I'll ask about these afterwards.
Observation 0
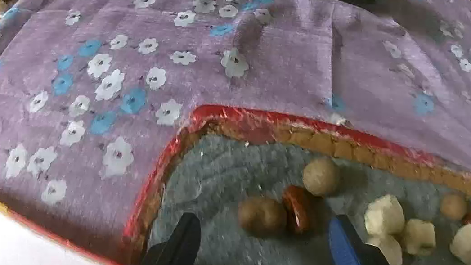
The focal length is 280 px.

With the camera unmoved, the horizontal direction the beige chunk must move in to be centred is left.
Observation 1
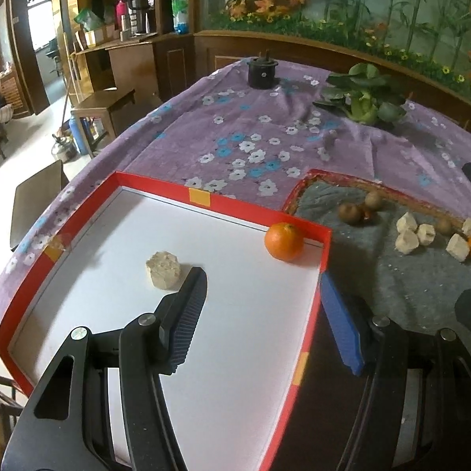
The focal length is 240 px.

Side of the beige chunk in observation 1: left.
